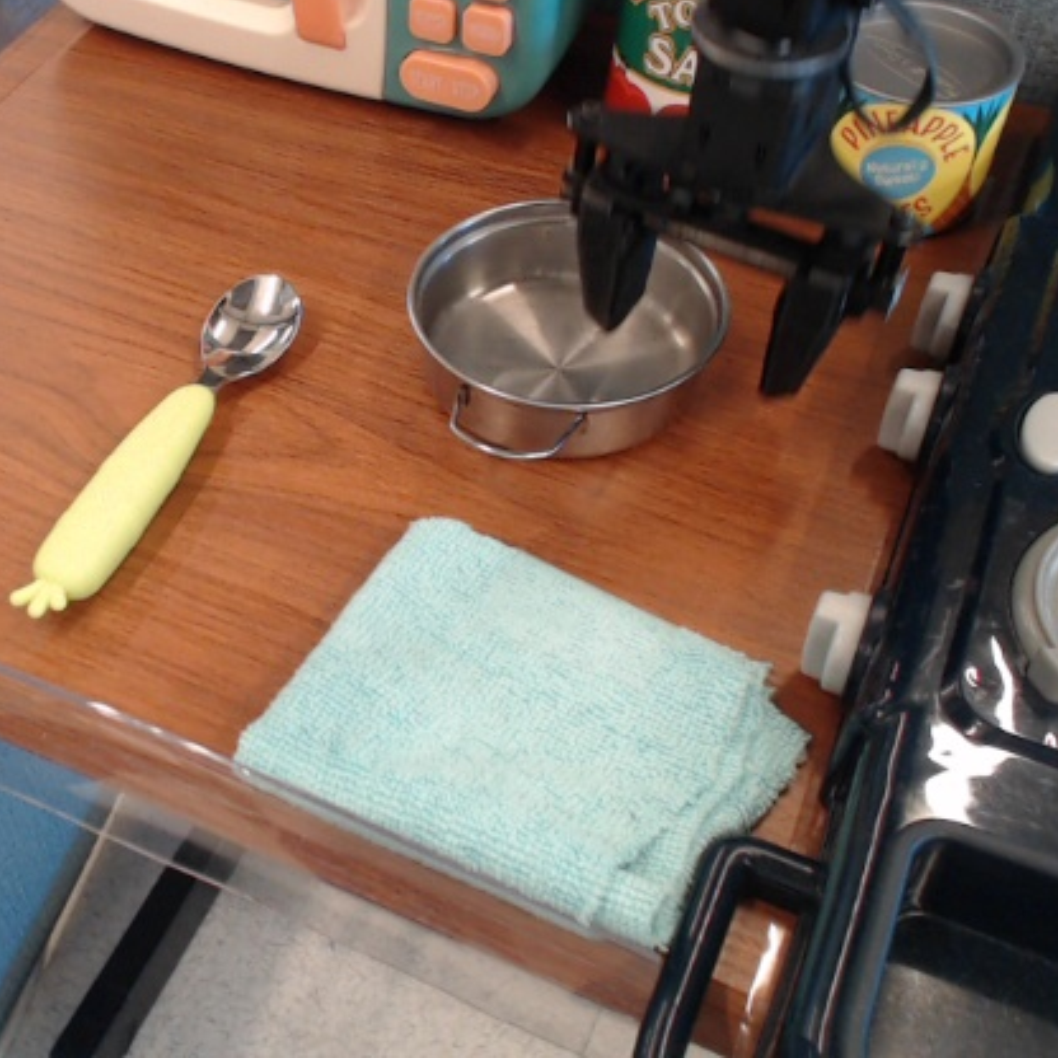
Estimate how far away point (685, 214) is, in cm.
44.2
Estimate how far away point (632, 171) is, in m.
0.445
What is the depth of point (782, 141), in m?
0.402
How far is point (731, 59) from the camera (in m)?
0.385
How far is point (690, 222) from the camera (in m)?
0.443
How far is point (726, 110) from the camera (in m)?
0.405
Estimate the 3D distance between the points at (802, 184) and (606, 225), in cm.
5.6
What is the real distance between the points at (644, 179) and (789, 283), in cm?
5.5
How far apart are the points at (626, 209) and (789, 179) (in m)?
0.046
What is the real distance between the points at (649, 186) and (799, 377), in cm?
7.0
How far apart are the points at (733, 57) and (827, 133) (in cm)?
6.8
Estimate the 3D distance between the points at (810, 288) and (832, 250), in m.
0.012
